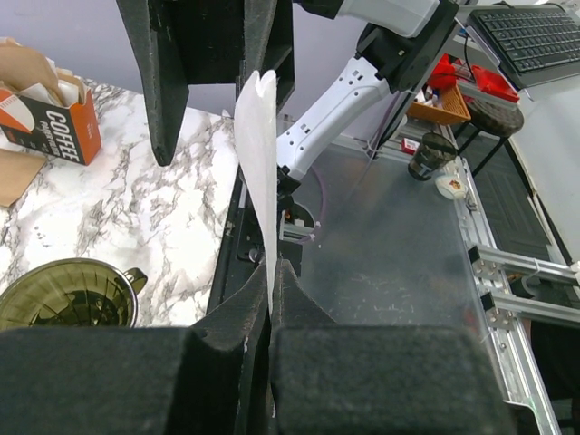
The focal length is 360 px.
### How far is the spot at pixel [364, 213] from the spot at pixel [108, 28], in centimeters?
Around 63.8 centimeters

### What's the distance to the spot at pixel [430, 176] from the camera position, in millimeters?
Around 854 millimeters

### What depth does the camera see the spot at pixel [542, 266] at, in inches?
Around 31.3 inches

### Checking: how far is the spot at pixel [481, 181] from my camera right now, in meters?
Around 2.482 meters

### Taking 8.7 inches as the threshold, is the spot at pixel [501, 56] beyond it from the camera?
Yes

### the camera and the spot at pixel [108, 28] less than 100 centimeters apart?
Yes

